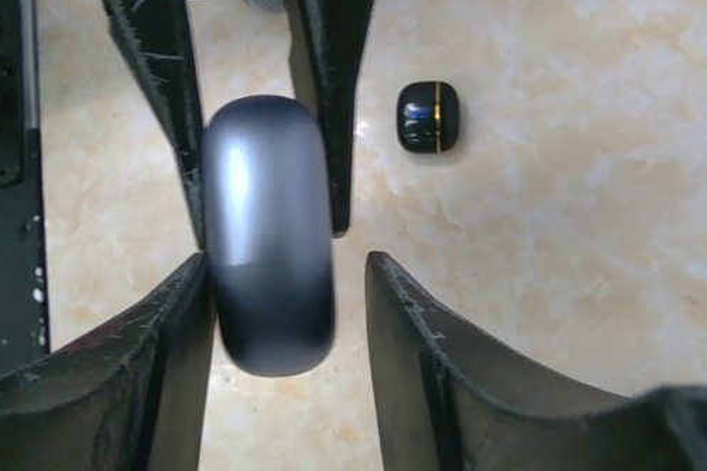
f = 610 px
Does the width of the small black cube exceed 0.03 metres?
Yes.
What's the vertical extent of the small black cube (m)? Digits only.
0.024
